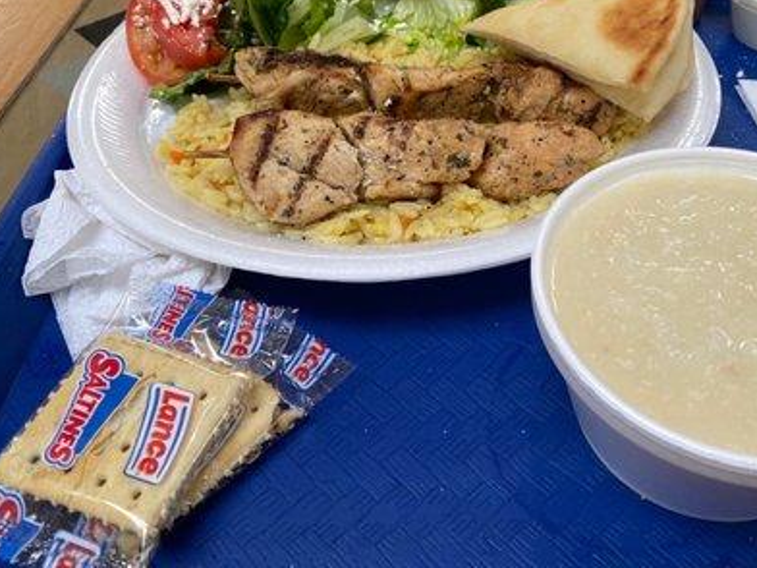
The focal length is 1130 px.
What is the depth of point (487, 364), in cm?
36.5
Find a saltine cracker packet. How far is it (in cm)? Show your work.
Location: (248, 350)
Opposite edges: (168, 284), (292, 426)
Size in pixels = √((292 − 168)² + (426 − 284)²) = 189 px
True size ≈ 5.9 cm
Distance from the camera = focal length × true size ÷ size in pixels = 1130 × 5.9 ÷ 189 = 35.3 cm
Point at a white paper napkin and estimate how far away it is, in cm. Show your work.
Location: (95, 261)
Opposite edges: (24, 234), (219, 290)
Size in pixels = √((219 − 24)² + (290 − 234)²) = 203 px
True size ≈ 6.9 cm
Distance from the camera = focal length × true size ÷ size in pixels = 1130 × 6.9 ÷ 203 = 38.4 cm
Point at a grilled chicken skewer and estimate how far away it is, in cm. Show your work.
Location: (418, 87)
Opposite edges: (236, 72), (615, 107)
Size in pixels = √((615 − 236)² + (107 − 72)²) = 381 px
True size ≈ 15.1 cm
Distance from the camera = focal length × true size ÷ size in pixels = 1130 × 15.1 ÷ 381 = 44.8 cm
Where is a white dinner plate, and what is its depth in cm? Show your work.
Location: (230, 242)
Opposite edges: (80, 172), (705, 143)
Size in pixels = √((705 − 80)² + (172 − 143)²) = 626 px
True size ≈ 22.0 cm
Distance from the camera = focal length × true size ÷ size in pixels = 1130 × 22.0 ÷ 626 = 39.7 cm
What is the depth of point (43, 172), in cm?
42.0
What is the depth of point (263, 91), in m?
0.45
